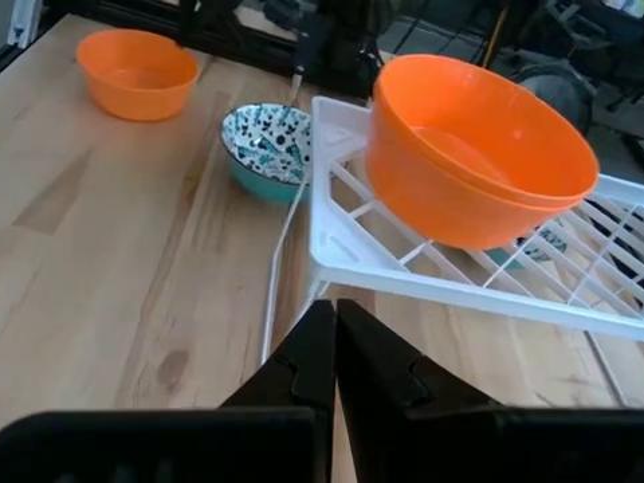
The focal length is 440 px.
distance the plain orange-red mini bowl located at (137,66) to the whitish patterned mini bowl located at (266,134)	7.2 inches
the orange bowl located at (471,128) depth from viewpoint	10.6 inches
